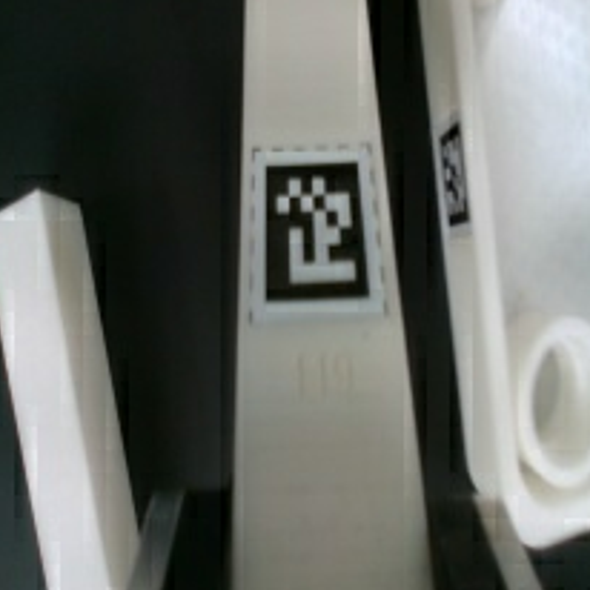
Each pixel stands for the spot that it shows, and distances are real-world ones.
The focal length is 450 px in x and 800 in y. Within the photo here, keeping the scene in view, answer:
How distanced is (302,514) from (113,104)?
143mm

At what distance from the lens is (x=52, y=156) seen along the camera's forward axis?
17.9 cm

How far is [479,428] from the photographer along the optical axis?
0.171m

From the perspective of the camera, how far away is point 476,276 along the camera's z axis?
0.535 feet

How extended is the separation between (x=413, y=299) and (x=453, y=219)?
0.023 m

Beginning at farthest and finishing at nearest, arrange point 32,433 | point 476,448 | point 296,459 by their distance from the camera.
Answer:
point 476,448
point 32,433
point 296,459

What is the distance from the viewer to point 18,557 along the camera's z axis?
7.13 inches

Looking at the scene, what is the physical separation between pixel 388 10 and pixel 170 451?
13.2 cm

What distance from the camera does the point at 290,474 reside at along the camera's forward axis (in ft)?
0.244

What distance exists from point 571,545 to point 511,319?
57 mm

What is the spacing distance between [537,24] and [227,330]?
0.143 m

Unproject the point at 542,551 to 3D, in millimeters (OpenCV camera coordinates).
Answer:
(100, 58, 184)

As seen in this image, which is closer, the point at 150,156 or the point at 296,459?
the point at 296,459

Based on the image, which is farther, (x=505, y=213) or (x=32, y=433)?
(x=505, y=213)

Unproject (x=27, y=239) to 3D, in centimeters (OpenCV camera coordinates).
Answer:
(-8.9, -1.0, 15.0)

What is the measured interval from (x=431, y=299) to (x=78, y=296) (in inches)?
5.33

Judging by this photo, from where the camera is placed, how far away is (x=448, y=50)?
16.4 cm

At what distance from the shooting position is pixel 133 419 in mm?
181

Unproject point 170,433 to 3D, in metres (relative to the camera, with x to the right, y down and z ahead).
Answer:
(-0.050, 0.031, 0.181)

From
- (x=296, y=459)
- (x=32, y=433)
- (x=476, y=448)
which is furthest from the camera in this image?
(x=476, y=448)

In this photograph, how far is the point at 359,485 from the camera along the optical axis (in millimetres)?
74

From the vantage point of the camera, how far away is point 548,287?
18.4 centimetres
